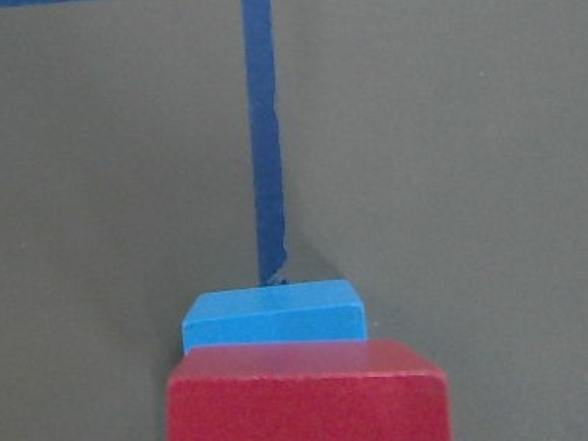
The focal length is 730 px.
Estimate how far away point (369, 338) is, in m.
0.243
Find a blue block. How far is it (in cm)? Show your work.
Position in the image: (272, 316)
Endpoints: (183, 321), (364, 308)
Size in pixels = sqrt((364 - 183)^2 + (321 - 308)^2) = 181 px
Real size ≈ 5.0 cm
Depth = focal length * real size / size in pixels = 730 * 5.0 / 181 = 20.2 cm
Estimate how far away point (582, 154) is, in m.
0.244
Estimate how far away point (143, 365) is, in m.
0.245
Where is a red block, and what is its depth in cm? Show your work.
Position in the image: (305, 418)
Endpoints: (166, 415), (449, 415)
Size in pixels = 449 - 166 = 283 px
Real size ≈ 5.6 cm
Depth = focal length * real size / size in pixels = 730 * 5.6 / 283 = 14.4 cm
